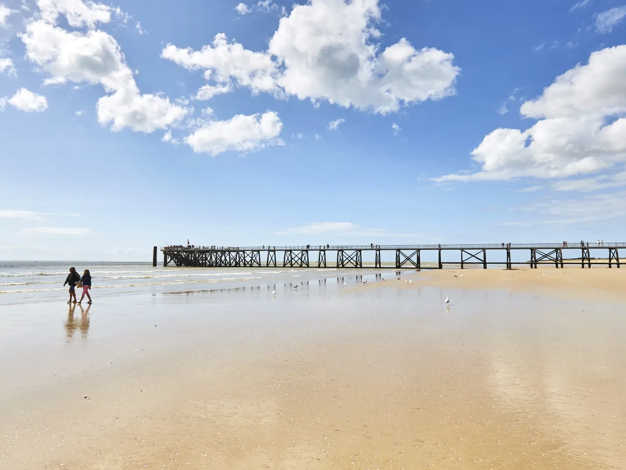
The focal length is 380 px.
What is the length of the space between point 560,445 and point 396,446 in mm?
1677

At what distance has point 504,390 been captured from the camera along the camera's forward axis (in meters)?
5.39

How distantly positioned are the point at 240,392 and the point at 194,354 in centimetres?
266

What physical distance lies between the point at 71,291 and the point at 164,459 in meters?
15.3

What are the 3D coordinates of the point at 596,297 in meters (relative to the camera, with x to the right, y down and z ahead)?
(12.40, 2.77, 16.10)

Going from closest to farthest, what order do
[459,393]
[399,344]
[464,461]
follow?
[464,461], [459,393], [399,344]

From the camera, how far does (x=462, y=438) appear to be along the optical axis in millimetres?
3987

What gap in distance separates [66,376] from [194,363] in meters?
2.09

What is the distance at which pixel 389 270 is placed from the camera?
6078 centimetres

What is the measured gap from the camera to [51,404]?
5.32 m

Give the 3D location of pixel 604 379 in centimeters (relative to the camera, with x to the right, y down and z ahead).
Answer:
(451, 224, 569)

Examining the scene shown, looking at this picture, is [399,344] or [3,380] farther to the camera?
[399,344]

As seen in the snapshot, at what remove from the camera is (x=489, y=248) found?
2227 inches

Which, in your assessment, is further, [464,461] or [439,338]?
[439,338]

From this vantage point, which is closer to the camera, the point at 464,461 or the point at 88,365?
the point at 464,461

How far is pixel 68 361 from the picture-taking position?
7.53 meters

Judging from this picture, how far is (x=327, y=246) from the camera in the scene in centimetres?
7008

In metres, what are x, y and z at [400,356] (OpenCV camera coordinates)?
(1.73, 2.40, 7.35)

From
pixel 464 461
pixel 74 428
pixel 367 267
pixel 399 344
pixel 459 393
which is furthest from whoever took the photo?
pixel 367 267

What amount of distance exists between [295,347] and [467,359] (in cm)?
357

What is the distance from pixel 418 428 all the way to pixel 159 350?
6118 mm

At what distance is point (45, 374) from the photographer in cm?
673

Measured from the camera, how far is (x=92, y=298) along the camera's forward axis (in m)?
19.8
